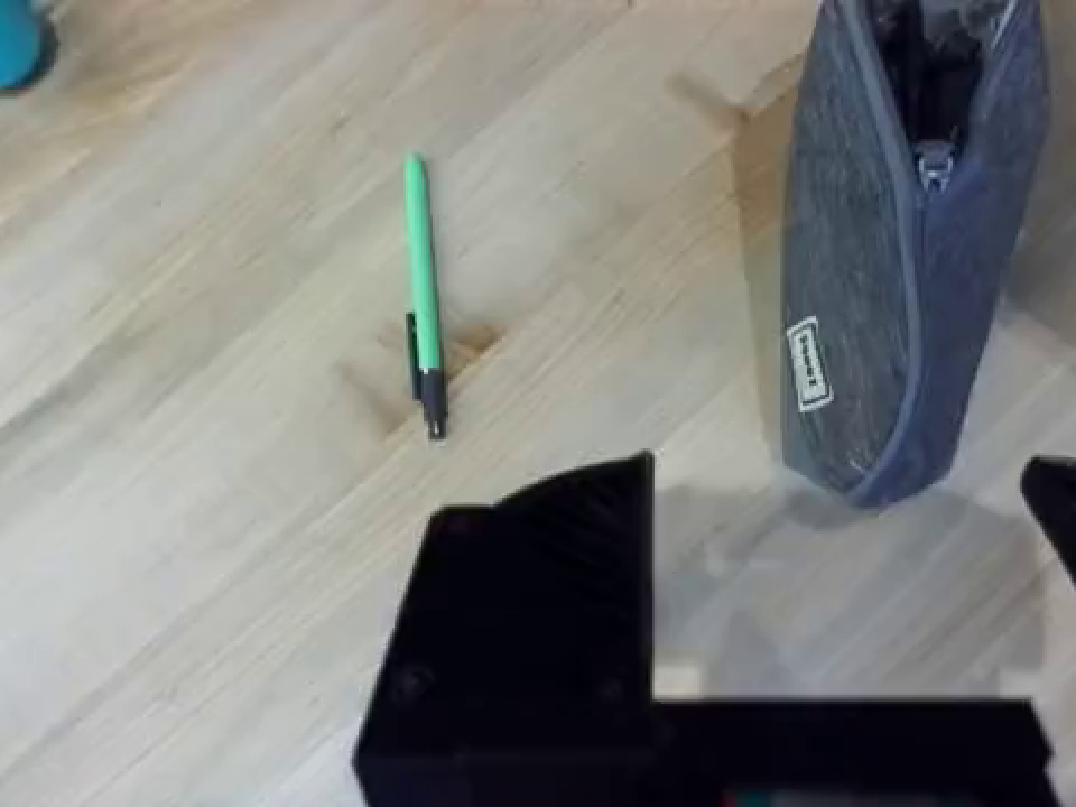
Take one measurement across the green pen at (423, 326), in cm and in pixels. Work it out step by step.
Actual size ≈ 14.3 cm
Edge pixels: (409, 158), (433, 437)
Apparent size = √((433 − 409)² + (437 − 158)²) = 280 px
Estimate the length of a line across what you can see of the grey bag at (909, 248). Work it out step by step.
Actual size ≈ 9.4 cm
Edge pixels: (786, 235), (1006, 259)
Apparent size = √((1006 − 786)² + (259 − 235)²) = 221 px
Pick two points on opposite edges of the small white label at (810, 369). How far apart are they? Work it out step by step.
Actual size ≈ 3.7 cm
Edge pixels: (802, 322), (817, 408)
Apparent size = √((817 − 802)² + (408 − 322)²) = 87 px
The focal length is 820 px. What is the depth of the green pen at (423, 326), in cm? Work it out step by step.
Distance from the camera = focal length × actual size ÷ apparent size = 820 × 14.3 ÷ 280 = 41.9 cm
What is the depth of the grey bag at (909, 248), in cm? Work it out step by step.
Distance from the camera = focal length × actual size ÷ apparent size = 820 × 9.4 ÷ 221 = 34.9 cm
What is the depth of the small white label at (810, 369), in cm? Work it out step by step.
Distance from the camera = focal length × actual size ÷ apparent size = 820 × 3.7 ÷ 87 = 34.9 cm
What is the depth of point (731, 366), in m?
0.387
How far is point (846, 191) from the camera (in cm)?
30.9
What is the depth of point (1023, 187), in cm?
33.1
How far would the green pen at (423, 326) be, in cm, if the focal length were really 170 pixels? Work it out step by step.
Distance from the camera = focal length × actual size ÷ apparent size = 170 × 14.3 ÷ 280 = 8.7 cm
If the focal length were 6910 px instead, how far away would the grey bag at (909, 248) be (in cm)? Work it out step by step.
Distance from the camera = focal length × actual size ÷ apparent size = 6910 × 9.4 ÷ 221 = 293.9 cm
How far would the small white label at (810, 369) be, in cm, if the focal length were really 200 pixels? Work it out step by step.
Distance from the camera = focal length × actual size ÷ apparent size = 200 × 3.7 ÷ 87 = 8.5 cm
